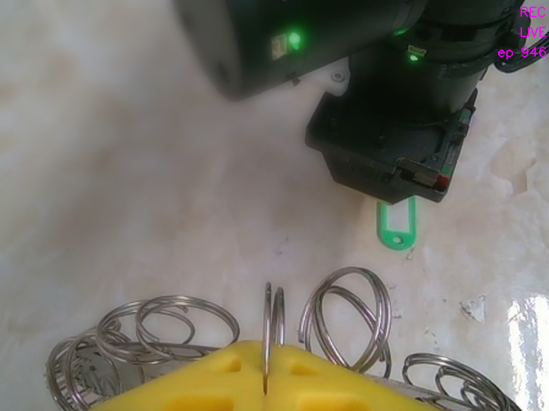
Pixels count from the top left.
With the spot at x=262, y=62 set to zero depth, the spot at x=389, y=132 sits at 8.7 centimeters.
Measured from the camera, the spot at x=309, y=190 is 32.5 centimeters away.
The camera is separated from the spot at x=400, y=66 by 18.1 centimeters.
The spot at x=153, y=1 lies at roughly 45.6 centimeters from the camera.
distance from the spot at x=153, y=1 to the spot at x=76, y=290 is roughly 29.7 centimeters
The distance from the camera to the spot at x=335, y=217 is 31.2 centimeters.
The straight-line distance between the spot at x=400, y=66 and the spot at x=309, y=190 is 15.2 centimeters.
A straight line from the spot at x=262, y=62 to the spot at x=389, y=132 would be 10.2 centimeters long.
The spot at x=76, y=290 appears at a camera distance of 29.3 centimeters.
